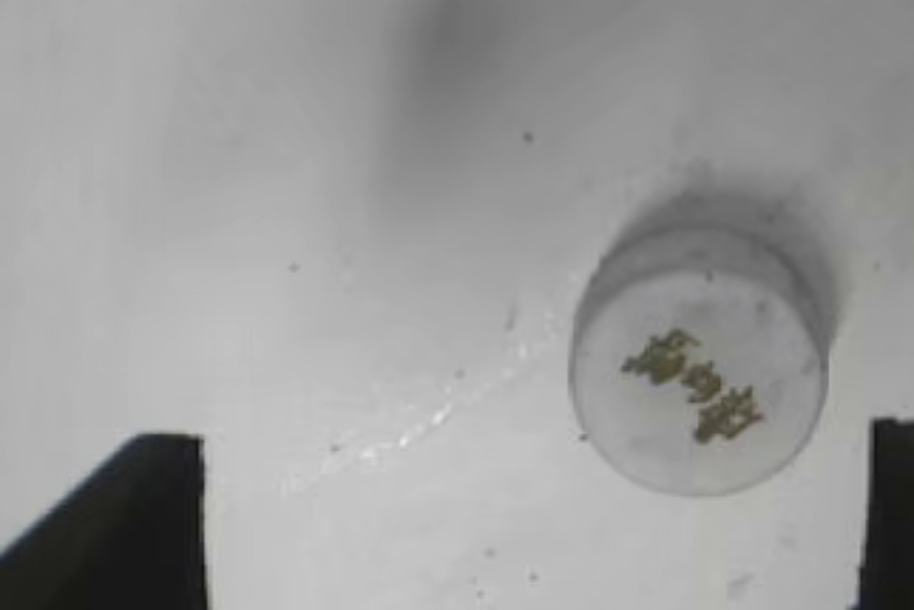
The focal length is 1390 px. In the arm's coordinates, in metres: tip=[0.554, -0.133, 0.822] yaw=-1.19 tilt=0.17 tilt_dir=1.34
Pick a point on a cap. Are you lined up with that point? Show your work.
Cap: at (699, 364)
Spot straight below the gripper: (575, 370)
Error right in the image ≈ 0.014 m
Error up in the image ≈ 0.002 m
Image right, in the arm's axes = (cos(yaw), sin(yaw)) = (cos(-1.19), sin(-1.19)) = (0.372, -0.928)
Image up, in the arm's axes = (-sin(yaw), cos(yaw)) = (0.928, 0.372)
Move = error right · image right + error up · image up = 0.014 · (0.372, -0.928) + 0.002 · (0.928, 0.372) = (0.007, -0.012) m
Goal = tip + move = (0.554, -0.133) + (0.007, -0.012) = (0.561, -0.145) m
Distance to move = √(0.007² + (-0.012)²) = 0.014 m
Lined up (within 0.02 m)? 0.014 < 0.02, so yes
